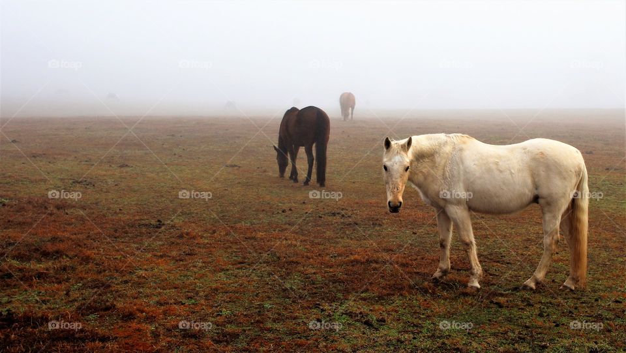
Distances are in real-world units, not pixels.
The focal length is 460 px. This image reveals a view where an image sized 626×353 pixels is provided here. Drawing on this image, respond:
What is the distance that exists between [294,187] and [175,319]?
925 cm

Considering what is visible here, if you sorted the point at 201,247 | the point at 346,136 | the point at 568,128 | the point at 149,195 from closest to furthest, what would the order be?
the point at 201,247 < the point at 149,195 < the point at 346,136 < the point at 568,128

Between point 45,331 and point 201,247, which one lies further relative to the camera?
point 201,247

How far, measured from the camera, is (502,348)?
197 inches

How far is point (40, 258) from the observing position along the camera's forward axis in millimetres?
7754

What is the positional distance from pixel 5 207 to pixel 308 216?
7.18 meters

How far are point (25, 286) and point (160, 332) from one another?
8.79 feet

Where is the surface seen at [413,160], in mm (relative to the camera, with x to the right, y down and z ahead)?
(1442, -233, 6645)

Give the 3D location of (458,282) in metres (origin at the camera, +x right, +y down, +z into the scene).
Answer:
(2.17, 1.58, 6.91)

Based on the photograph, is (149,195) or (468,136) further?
(149,195)

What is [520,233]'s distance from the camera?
31.4ft

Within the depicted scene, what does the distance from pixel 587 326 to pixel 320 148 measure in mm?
9983

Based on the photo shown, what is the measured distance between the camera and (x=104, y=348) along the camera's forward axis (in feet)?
16.1

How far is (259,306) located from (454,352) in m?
2.50

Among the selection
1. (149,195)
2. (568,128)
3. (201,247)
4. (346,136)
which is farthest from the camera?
(568,128)

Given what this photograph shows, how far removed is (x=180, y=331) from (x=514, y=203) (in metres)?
4.71

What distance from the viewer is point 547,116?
76000mm

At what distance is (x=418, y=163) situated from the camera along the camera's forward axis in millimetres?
6668

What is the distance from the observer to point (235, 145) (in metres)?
25.7

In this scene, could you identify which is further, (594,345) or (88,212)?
(88,212)

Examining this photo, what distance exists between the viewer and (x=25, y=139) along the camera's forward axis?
2648cm

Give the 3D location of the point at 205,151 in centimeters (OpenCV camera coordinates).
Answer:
(-538, -123, 2312)

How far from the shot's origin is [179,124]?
4153 cm
